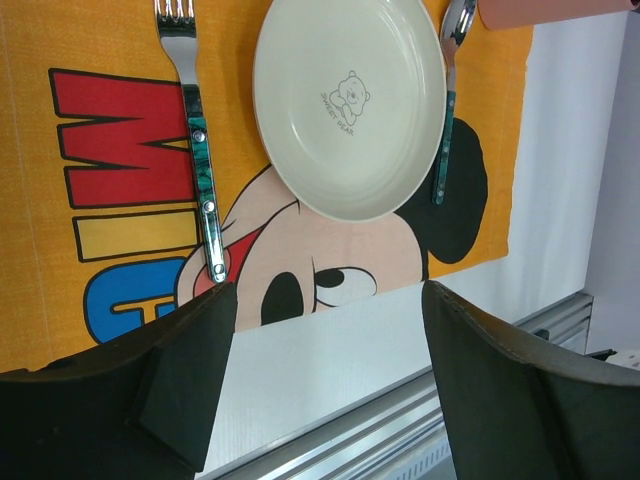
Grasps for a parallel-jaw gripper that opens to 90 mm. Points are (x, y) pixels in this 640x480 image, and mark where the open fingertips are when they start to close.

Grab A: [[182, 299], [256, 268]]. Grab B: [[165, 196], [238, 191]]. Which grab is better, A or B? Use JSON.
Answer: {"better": "B", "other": "slips"}

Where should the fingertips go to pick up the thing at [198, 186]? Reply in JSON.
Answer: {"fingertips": [[177, 192], [227, 185]]}

